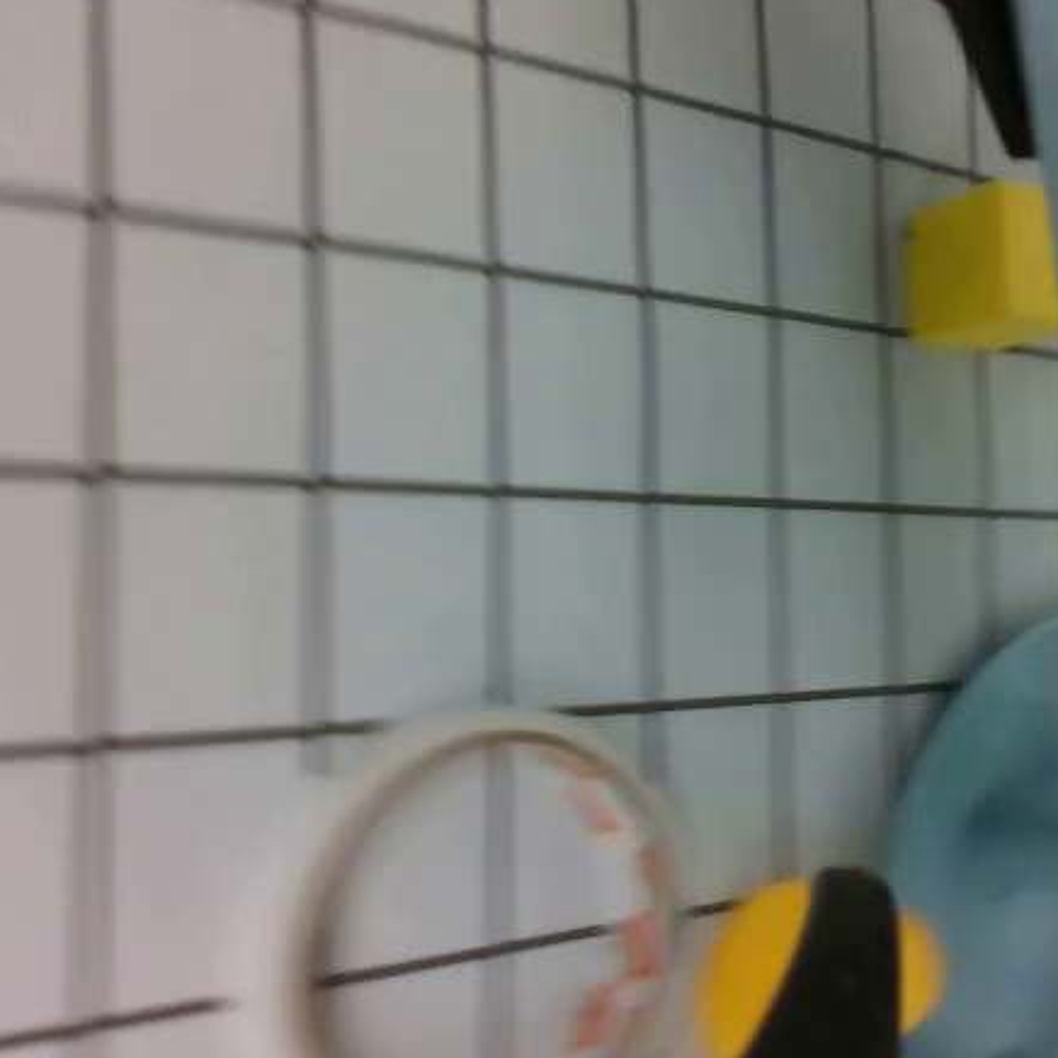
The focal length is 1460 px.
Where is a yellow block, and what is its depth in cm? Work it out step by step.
Pixel: (983, 289)
Endpoints: (977, 189), (988, 348)
Size in pixels = sqrt((988 - 977)^2 + (348 - 189)^2) = 159 px
True size ≈ 4.1 cm
Depth = focal length * true size / size in pixels = 1460 * 4.1 / 159 = 37.6 cm
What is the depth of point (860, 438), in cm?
36.7
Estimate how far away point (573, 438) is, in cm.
31.2
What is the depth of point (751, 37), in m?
0.354
